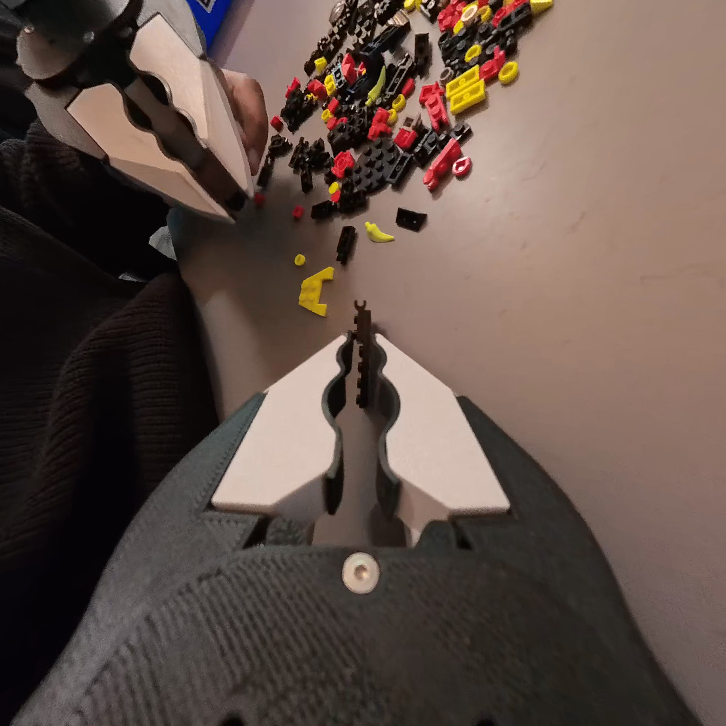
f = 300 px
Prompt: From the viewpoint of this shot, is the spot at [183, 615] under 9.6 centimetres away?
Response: yep

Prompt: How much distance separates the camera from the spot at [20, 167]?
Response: Around 29.0 centimetres.

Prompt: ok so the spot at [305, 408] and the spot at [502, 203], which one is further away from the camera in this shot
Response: Looks like the spot at [502, 203].

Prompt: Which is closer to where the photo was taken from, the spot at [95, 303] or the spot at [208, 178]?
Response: Going with the spot at [208, 178].

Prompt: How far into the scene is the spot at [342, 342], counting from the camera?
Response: The spot at [342, 342] sits about 12.2 centimetres away.

